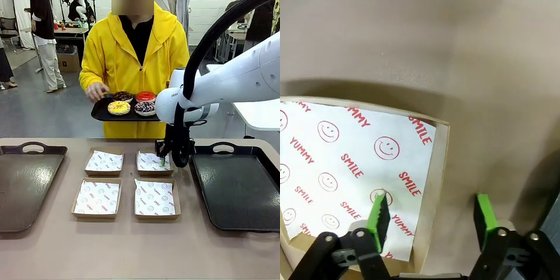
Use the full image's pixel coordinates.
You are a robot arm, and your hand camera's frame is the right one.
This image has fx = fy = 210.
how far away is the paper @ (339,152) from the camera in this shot 14.8 cm
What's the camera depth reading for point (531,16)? 9.9 cm
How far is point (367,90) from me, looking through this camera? 12.8 cm
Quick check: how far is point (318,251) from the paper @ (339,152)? 8.0 cm
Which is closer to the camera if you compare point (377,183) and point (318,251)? Point (318,251)
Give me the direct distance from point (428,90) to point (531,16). 7.9 cm
